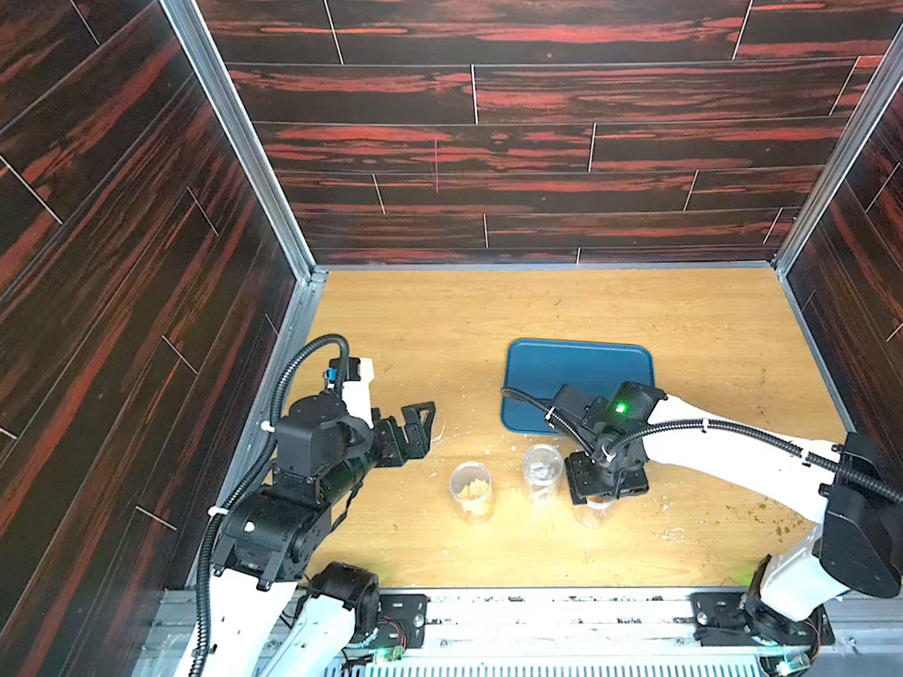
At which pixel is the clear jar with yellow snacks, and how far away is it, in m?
(470, 481), 0.819 m
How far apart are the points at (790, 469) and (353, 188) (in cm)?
95.2
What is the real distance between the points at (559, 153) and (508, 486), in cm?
64.5
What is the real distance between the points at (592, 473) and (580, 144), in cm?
62.6
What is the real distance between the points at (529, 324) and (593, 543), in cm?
47.3
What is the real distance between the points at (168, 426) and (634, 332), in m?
0.883
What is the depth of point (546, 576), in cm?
80.1
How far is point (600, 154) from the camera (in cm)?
100.2
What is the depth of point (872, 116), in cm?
92.7
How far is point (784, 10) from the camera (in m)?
0.799
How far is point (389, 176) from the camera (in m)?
1.039
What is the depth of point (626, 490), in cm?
69.8
